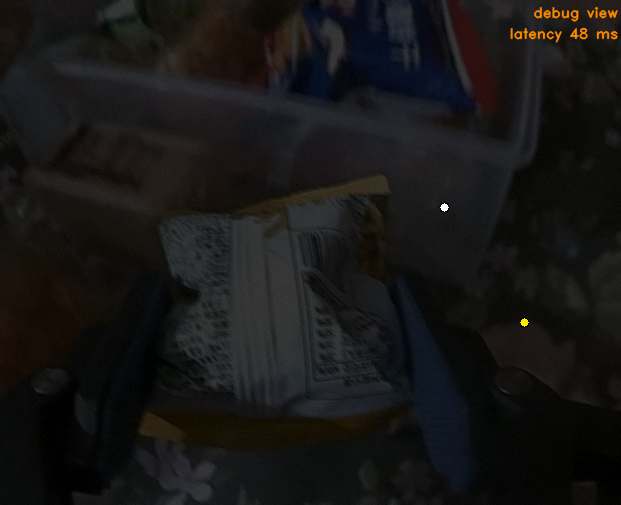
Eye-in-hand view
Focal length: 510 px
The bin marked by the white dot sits 0.161 m from the camera.
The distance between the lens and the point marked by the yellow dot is 0.177 m.
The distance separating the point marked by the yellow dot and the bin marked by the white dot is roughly 0.057 m.
